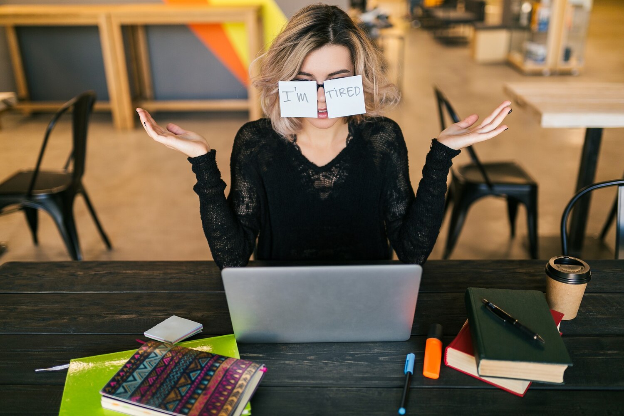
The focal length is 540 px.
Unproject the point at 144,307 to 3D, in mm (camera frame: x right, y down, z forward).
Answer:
(-350, 208, 1124)

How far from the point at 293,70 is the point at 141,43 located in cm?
408

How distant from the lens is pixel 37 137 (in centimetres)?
439

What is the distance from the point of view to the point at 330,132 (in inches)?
58.2

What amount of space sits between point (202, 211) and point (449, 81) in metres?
5.20

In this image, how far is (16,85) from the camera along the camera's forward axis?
500 cm

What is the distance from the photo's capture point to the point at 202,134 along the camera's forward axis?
14.3 ft

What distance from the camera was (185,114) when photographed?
514 centimetres

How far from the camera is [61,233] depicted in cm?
232

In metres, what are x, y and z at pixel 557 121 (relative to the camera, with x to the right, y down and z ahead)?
(0.97, -0.34, 2.12)

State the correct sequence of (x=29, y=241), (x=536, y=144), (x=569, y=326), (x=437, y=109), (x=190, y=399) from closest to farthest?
1. (x=190, y=399)
2. (x=569, y=326)
3. (x=29, y=241)
4. (x=536, y=144)
5. (x=437, y=109)

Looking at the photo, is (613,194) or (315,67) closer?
(315,67)

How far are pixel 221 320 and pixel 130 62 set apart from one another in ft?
14.2

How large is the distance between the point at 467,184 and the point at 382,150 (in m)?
1.03

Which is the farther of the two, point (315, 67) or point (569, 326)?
point (315, 67)

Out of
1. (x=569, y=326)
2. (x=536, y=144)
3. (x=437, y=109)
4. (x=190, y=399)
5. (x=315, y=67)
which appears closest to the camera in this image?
(x=190, y=399)

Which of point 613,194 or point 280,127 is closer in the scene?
point 280,127

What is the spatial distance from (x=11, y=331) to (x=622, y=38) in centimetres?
914

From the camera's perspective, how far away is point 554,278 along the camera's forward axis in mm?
1021

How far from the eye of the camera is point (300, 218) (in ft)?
4.87

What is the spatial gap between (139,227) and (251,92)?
1.97m

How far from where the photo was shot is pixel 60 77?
5012mm

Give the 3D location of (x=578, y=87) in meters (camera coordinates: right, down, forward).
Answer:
(1.24, -0.56, 2.51)
